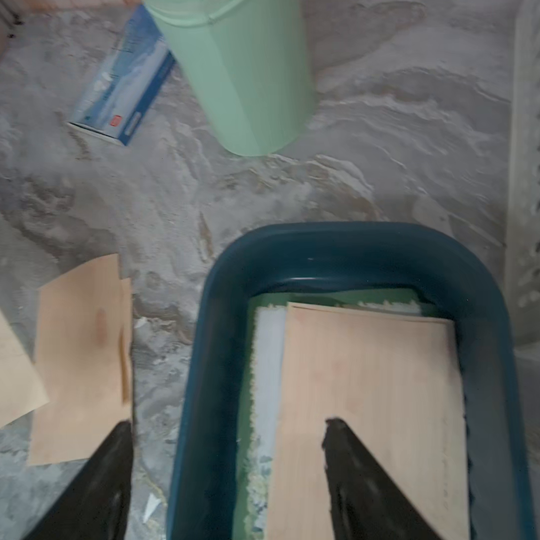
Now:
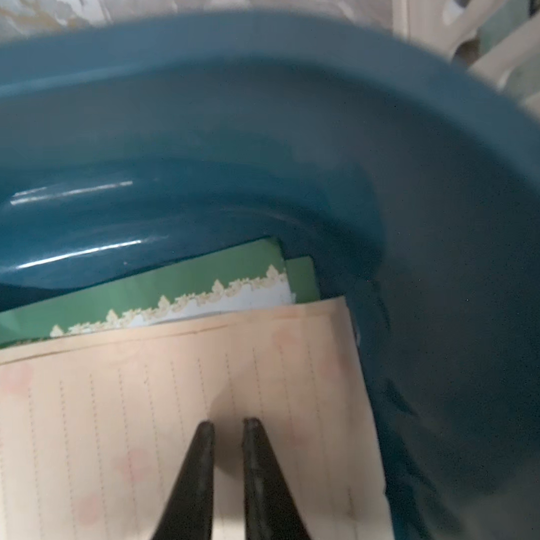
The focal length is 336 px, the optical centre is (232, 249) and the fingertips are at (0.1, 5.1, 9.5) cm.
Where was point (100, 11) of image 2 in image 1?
[371, 196]
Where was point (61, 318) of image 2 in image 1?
[320, 299]
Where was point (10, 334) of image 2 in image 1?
[300, 299]
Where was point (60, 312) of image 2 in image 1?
[319, 298]
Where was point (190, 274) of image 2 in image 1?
[375, 294]
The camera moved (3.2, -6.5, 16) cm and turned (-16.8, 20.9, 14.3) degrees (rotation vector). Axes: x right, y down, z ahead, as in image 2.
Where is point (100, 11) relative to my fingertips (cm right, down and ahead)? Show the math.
Match in image 1: (371, 196)
Lens distortion: small
With the camera's turn undone = (371, 196) rotated by (16.8, -20.9, -14.3) degrees = (219, 75)
Parallax in x = 219 - 100 = 119 px
Pixels from centre = 219 - 232 = -13 px
Depth = (focal length * move right - pixels from centre * move ahead) / parallax = (336 * 3.2 - (-13) * 16) / 119 = (1075.2 - (-208)) / 119 = 1283.2 / 119 = 10.8 cm
Right of the camera ≈ -4.2 cm
Down from the camera ≈ -7.2 cm
Offset = (right, down, depth) - fingertips = (-4.2, -7.2, 10.8) - (0.1, 5.1, 9.5) = (-4.3, -12.3, 1.3) cm
Would closing now pinch that exact spot? no
